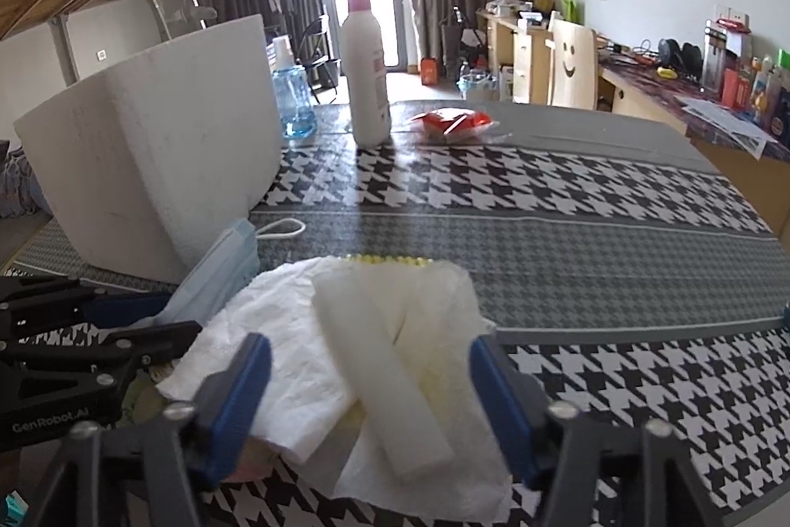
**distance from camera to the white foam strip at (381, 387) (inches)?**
4.9 inches

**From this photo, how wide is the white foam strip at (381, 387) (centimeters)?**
2.2 centimeters

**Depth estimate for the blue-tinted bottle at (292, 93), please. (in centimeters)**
39.0 centimeters

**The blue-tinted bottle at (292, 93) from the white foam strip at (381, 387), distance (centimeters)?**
36.5 centimeters

